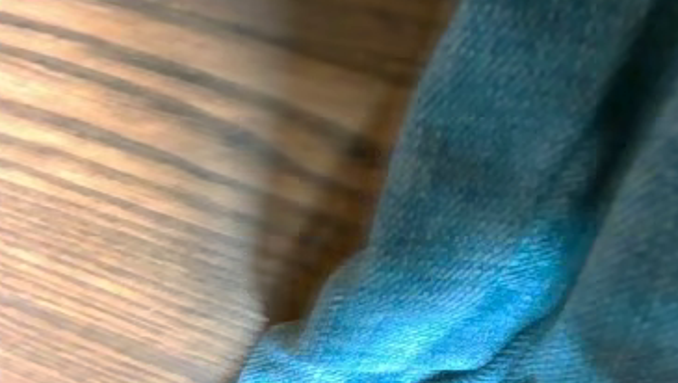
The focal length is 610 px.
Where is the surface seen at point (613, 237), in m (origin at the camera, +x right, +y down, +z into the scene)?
(0.030, 0.005, 0.065)

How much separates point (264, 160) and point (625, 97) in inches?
1.77

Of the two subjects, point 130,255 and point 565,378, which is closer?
point 565,378

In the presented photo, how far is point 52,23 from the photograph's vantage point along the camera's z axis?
8.0 centimetres

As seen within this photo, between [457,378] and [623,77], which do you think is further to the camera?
[457,378]

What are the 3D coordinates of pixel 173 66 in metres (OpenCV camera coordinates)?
(-0.021, -0.016, 0.078)

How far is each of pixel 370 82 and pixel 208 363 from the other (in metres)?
0.072

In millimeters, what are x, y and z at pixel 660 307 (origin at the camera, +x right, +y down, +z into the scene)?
(35, 13, 65)

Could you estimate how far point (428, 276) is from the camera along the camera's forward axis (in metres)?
0.076

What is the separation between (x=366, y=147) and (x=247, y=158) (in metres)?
0.017

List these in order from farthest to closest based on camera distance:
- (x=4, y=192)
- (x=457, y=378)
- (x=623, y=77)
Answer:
(x=4, y=192)
(x=457, y=378)
(x=623, y=77)

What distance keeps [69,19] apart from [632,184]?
71 millimetres

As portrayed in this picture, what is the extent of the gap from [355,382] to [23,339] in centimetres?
8.7

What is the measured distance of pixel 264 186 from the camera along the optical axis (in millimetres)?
85

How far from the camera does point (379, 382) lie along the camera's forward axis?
90 mm

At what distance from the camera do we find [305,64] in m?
0.071

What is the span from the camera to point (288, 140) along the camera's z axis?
79 mm

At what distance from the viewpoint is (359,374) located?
0.090 m

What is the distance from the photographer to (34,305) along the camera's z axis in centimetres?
12.6

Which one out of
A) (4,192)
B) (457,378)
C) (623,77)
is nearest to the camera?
(623,77)

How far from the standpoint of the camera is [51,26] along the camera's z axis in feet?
0.265

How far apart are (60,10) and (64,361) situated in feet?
0.293

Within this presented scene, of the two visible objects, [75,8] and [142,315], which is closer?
[75,8]
